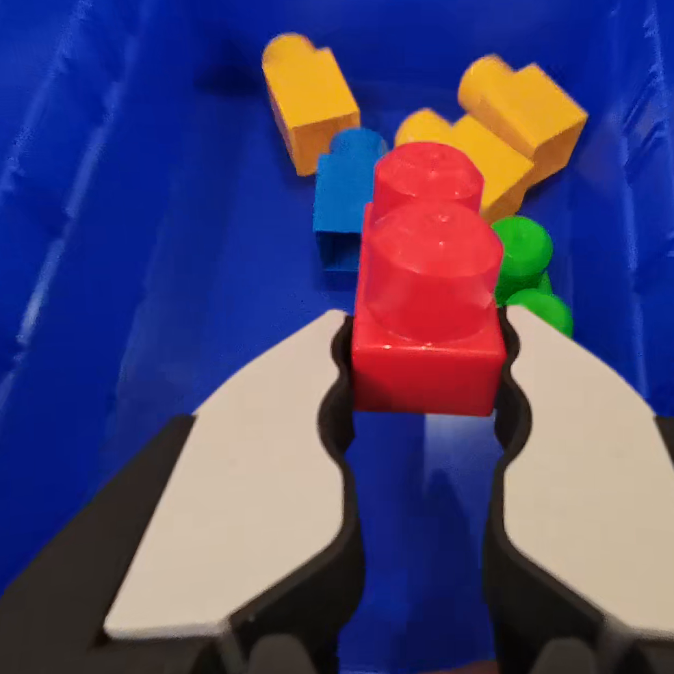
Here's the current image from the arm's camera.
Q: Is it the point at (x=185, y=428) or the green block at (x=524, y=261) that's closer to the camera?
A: point at (x=185, y=428)
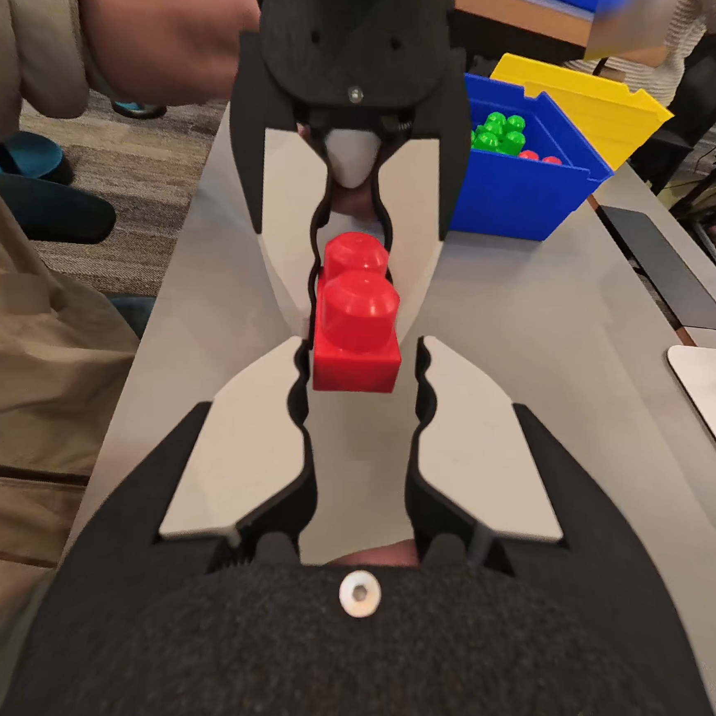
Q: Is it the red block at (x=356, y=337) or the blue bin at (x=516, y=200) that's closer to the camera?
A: red block
